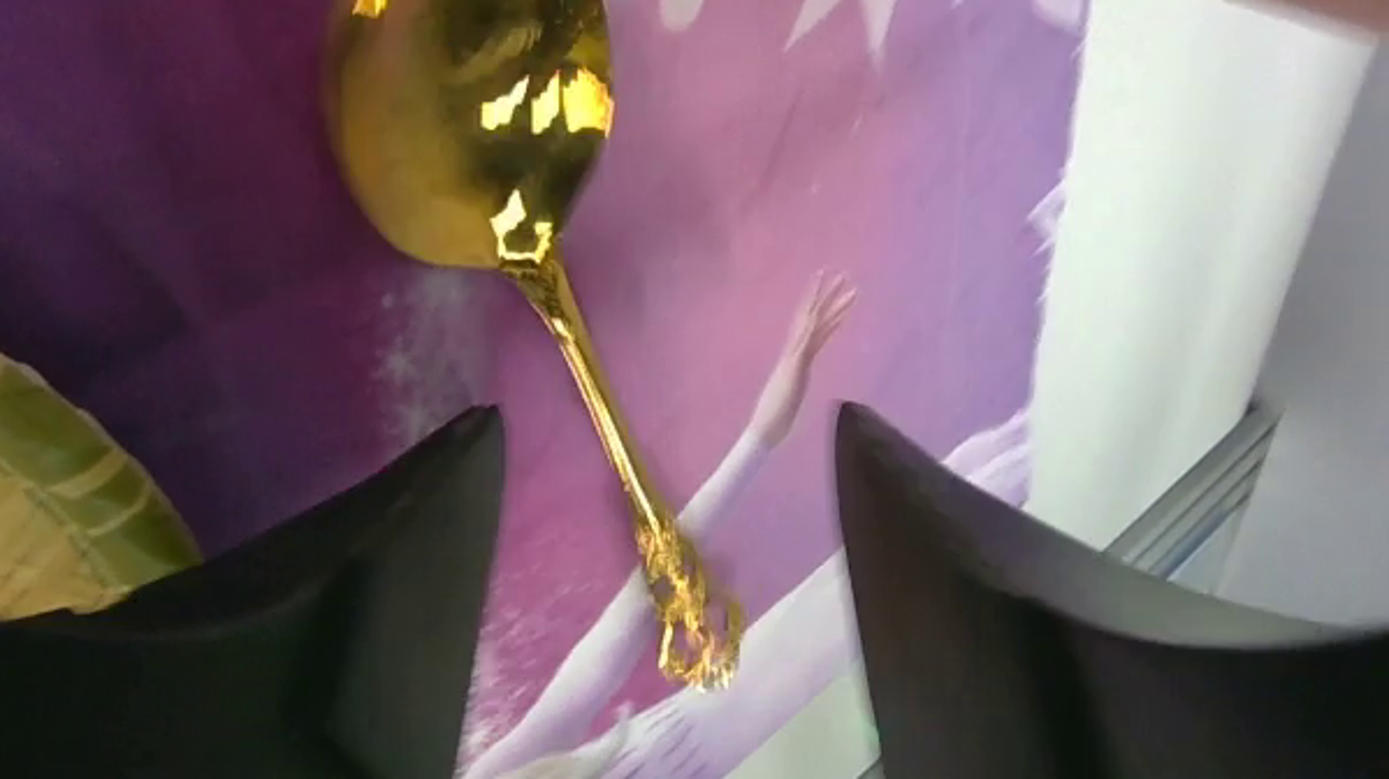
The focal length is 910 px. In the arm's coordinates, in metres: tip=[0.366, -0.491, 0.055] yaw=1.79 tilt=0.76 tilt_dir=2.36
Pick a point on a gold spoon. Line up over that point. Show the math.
Gold spoon: at (513, 144)
Spot straight below the gripper: (584, 364)
Error right in the picture ≈ -0.019 m
Error up in the picture ≈ 0.049 m
Picture right, in the arm's axes = (cos(yaw), sin(yaw)) = (cos(1.79), sin(1.79)) = (-0.217, 0.976)
Picture up, in the arm's axes = (-sin(yaw), cos(yaw)) = (-0.976, -0.217)
Move = error right * picture right + error up * picture up = -0.019 * (-0.217, 0.976) + 0.049 * (-0.976, -0.217) = (-0.044, -0.029) m
Target = tip + move = (0.366, -0.491) + (-0.044, -0.029) = (0.322, -0.520) m
Distance to move = sqrt((-0.044)^2 + (-0.029)^2) = 0.053 m
Lined up before moving (within 0.02 m)? 0.053 >= 0.02, so no
